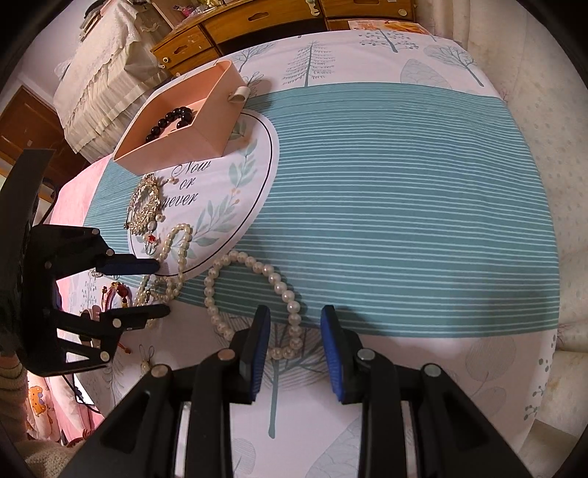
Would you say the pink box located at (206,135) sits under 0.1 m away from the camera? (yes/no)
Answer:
no
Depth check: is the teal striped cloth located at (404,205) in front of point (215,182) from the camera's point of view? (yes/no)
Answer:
yes
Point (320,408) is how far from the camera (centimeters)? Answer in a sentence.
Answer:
Point (320,408) sits 11.5 cm from the camera.
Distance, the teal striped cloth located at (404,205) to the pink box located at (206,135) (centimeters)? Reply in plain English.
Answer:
Straight-line distance, the teal striped cloth located at (404,205) to the pink box located at (206,135): 17.1 cm.
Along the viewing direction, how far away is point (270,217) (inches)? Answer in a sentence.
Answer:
The camera is separated from point (270,217) by 6.3 in.
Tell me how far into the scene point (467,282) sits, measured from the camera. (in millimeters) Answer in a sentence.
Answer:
Point (467,282) is at a depth of 108 mm.
